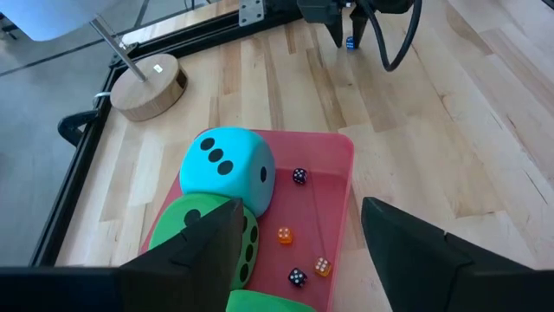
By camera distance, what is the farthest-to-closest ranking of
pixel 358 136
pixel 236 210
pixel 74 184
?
pixel 74 184 > pixel 358 136 > pixel 236 210

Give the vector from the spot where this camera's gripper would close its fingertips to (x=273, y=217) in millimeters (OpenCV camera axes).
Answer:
(-16, 49, 212)

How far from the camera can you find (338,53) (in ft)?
1.47

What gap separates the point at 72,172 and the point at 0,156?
2620 mm

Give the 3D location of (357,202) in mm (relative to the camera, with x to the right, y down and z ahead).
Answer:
(85, 48, 306)

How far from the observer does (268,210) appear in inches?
12.92

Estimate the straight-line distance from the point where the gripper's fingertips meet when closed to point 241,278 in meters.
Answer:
0.19

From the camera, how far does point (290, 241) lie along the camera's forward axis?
0.30 meters

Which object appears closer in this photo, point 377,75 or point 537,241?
point 537,241

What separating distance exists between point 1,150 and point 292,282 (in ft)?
10.03

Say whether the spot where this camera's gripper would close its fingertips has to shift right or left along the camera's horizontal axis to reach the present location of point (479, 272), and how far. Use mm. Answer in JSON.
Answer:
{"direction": "right", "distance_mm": 30}

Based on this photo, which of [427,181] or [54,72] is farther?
[54,72]

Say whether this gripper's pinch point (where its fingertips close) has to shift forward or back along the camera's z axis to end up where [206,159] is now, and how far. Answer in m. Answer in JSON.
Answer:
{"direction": "forward", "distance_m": 0.180}

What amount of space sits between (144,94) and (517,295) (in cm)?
52.6

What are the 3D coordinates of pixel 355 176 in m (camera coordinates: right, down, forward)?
(0.088, 0.021, 0.324)

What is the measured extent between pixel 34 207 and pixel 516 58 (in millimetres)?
2415

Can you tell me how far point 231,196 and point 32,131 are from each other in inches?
113.95

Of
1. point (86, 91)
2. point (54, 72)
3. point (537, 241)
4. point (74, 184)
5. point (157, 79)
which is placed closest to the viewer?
point (537, 241)

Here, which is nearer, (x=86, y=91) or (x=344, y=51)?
(x=344, y=51)

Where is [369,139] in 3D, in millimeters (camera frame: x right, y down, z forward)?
(111, -24, 346)

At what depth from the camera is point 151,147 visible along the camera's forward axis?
17.53 inches

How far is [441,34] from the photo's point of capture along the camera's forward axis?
0.41 m

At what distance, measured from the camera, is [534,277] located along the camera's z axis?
4.3 centimetres

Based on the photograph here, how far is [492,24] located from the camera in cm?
39.2

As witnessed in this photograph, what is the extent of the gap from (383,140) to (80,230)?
427 millimetres

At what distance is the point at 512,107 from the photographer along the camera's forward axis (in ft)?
1.04

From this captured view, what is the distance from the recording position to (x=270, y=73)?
1.527 ft
